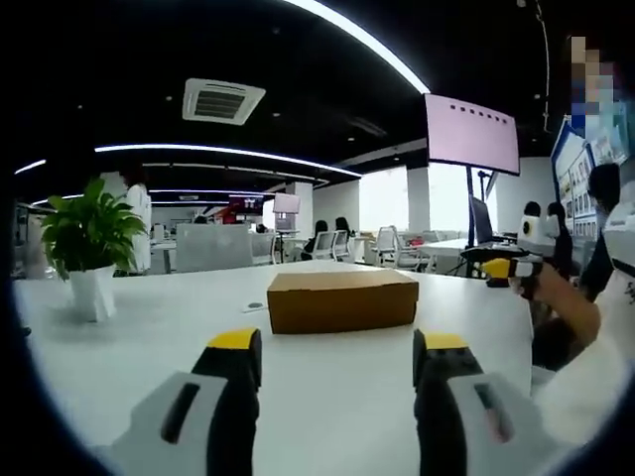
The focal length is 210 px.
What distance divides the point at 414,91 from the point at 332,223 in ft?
14.191

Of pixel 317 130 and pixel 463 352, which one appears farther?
pixel 317 130

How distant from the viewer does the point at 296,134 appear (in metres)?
3.513

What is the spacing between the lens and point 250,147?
3.725 metres

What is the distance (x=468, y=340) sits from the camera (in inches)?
11.62

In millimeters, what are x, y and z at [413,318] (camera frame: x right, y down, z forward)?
(171, 168, 403)

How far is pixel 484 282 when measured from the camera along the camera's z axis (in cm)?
64.1

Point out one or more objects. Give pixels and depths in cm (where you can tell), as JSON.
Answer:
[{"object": "white table", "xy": [149, 337]}, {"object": "closed cardboard shoe box", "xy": [342, 300], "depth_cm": 37.9}]

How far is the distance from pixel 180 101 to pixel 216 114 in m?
0.616

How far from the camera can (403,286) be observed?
39.1 cm

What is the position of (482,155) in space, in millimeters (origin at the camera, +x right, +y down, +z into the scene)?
(750, -427, 787)

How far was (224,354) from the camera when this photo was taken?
74 millimetres

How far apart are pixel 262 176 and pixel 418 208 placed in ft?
14.273

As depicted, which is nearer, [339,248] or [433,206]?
[339,248]

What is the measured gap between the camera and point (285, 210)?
3712mm

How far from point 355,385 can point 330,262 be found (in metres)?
1.061

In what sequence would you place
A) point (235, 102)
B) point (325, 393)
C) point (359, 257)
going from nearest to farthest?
point (325, 393), point (235, 102), point (359, 257)

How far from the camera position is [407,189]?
16.855 ft
